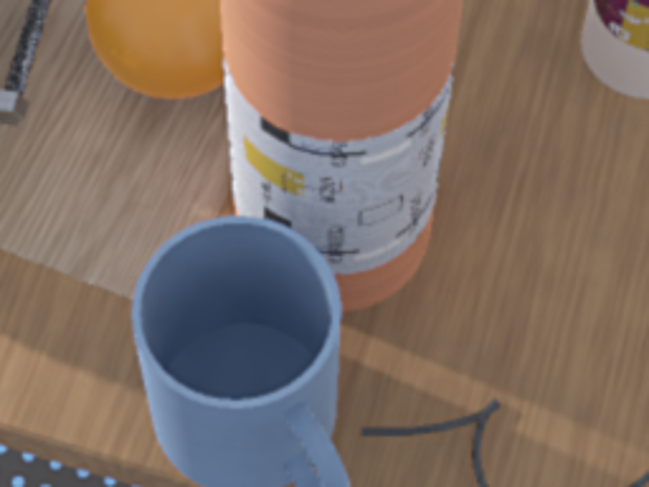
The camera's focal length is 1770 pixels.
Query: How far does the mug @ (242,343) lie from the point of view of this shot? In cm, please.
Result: Roughly 77.5cm.
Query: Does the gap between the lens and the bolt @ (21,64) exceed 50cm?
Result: Yes.
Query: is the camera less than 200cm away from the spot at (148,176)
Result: Yes.
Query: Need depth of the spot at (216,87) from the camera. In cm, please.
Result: Roughly 80.8cm.
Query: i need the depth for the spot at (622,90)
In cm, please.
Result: Roughly 83.5cm.
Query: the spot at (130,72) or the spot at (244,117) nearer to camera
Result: The spot at (244,117).
